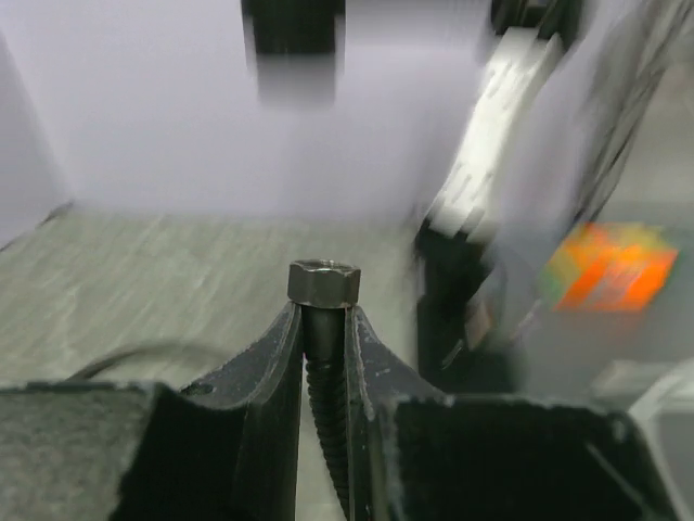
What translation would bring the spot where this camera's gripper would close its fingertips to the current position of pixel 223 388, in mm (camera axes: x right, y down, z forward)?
(-16, 5, -74)

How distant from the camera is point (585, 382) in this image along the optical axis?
1.544 feet

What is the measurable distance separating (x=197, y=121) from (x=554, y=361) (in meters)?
0.69

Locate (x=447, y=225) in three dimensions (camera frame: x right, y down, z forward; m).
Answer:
(0.113, -0.042, 0.473)

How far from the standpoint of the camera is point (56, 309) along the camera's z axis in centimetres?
59.9

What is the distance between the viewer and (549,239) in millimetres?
716

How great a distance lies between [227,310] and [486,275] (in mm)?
347

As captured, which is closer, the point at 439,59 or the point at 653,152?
the point at 439,59

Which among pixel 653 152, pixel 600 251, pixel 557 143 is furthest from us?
pixel 653 152

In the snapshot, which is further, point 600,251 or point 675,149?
point 675,149

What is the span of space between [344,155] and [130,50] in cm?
40.2

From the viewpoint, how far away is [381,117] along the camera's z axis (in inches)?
28.58

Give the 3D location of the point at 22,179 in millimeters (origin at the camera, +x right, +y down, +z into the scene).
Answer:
(-601, -155, 780)

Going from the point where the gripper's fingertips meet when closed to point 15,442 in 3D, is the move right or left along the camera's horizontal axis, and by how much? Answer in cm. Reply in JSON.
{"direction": "left", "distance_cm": 1.9}

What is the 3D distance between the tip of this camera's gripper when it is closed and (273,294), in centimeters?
48.0

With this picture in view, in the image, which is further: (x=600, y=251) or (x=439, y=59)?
(x=439, y=59)

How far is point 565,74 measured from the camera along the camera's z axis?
2.180ft

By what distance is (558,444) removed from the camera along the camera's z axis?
3.2cm

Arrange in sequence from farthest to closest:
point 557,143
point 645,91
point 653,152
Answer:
point 653,152, point 557,143, point 645,91

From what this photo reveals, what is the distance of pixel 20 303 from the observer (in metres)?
0.61

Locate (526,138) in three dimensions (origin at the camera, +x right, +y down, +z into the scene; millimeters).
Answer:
(312, -215, 727)

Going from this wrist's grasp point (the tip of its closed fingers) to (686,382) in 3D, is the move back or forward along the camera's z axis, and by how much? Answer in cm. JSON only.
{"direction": "forward", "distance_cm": 25.9}

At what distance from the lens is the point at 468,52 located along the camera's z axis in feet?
2.15

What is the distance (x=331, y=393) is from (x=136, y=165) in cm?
83.9

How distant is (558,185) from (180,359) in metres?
0.69

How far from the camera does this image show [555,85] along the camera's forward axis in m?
0.68

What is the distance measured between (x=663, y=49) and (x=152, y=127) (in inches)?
32.44
